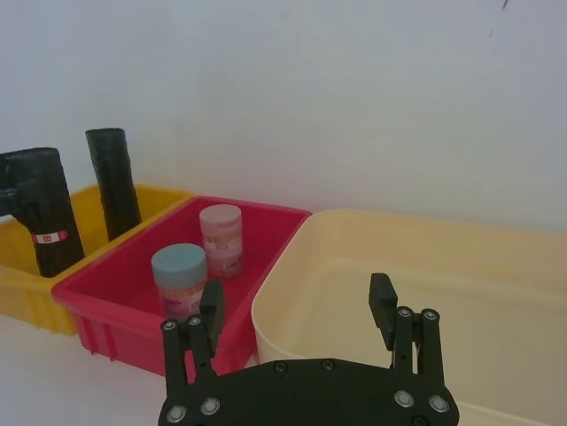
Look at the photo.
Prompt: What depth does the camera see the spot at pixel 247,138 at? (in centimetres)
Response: ~50 centimetres.

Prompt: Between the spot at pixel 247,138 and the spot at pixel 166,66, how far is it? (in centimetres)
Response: ~16 centimetres.

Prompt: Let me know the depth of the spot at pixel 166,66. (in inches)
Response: ~20 inches.

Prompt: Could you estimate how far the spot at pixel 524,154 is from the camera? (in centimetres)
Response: ~40 centimetres.

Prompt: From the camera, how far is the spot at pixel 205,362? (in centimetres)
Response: ~13 centimetres.

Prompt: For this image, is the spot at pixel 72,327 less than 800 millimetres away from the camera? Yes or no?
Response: Yes.

